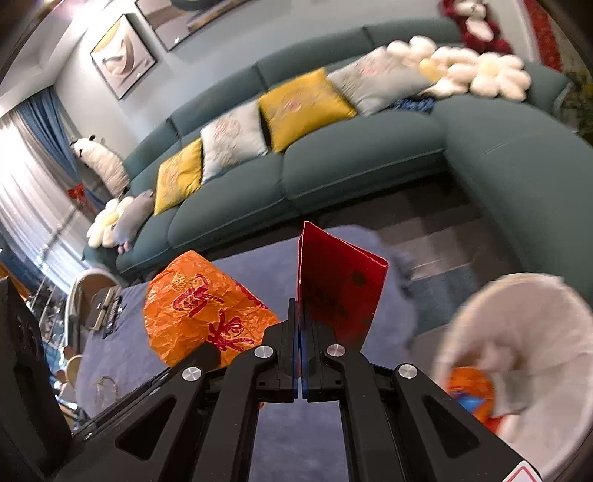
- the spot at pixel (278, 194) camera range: 36 in
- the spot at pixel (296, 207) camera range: 37 in
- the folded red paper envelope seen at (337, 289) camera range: 5 in
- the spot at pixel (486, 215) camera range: 22 in
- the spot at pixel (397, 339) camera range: 11 in
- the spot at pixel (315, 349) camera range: 3 in
